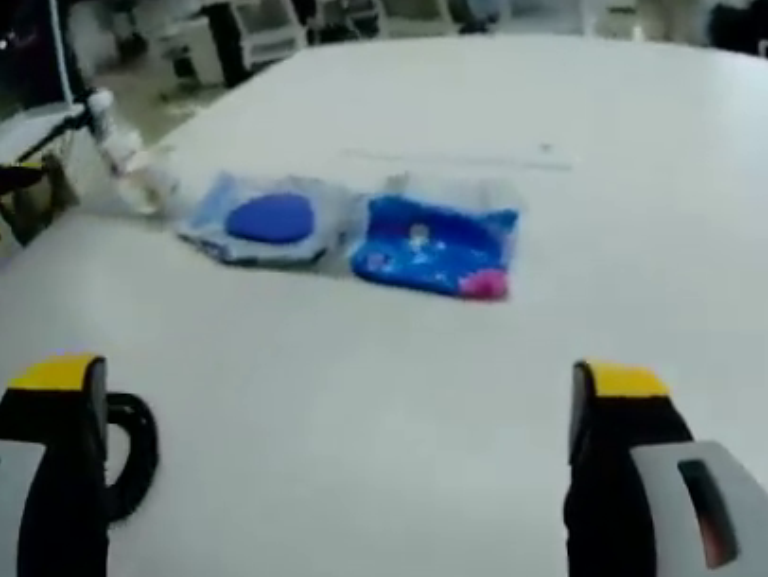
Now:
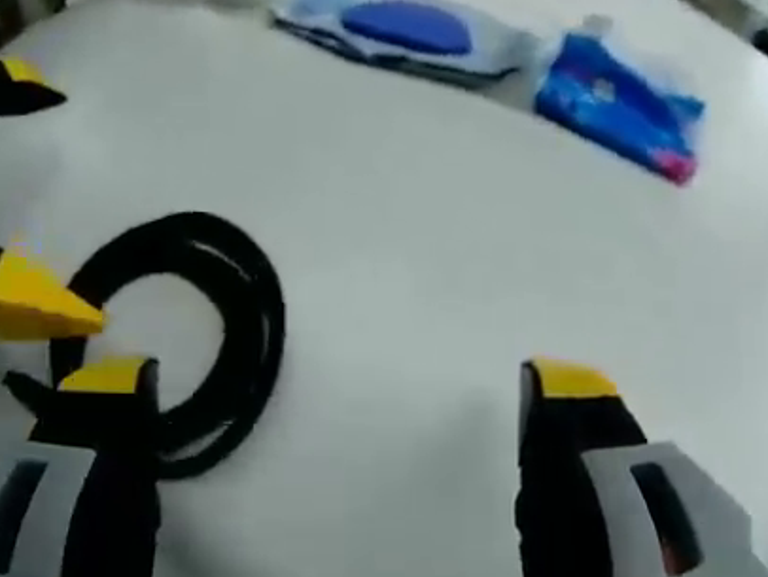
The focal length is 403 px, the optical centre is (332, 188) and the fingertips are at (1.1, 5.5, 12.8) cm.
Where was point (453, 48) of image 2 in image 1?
[296, 235]
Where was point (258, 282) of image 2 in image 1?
[145, 423]
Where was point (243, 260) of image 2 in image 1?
[142, 413]
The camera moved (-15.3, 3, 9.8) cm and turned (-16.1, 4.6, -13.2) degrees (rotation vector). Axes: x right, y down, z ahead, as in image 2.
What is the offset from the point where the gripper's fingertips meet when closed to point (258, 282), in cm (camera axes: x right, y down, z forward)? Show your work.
Same point in image 1: (145, 423)
Lens distortion: too large to triangulate
Depth by eye ≈ 15.4 cm
Right of the camera = (x − centre x) × depth ÷ focal length = (258 − 332) × 15.4 ÷ 403 = -2.8 cm
Down from the camera = (y − centre y) × depth ÷ focal length = (282 − 188) × 15.4 ÷ 403 = 3.6 cm
Offset = (right, down, depth) − fingertips = (-2.8, 3.6, 15.4) − (1.1, 5.5, 12.8) = (-3.9, -1.9, 2.6) cm
Is that point where the fingertips would close? no
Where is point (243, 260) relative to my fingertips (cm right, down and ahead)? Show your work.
Same point in image 1: (142, 413)
Lens distortion: too large to triangulate
Depth by eye ≈ 16.2 cm
Right of the camera ≈ -3.7 cm
Down from the camera ≈ 3.0 cm
Offset = (right, down, depth) − fingertips = (-3.7, 3.0, 16.2) − (1.1, 5.5, 12.8) = (-4.8, -2.5, 3.4) cm
Is that point where the fingertips would close? no
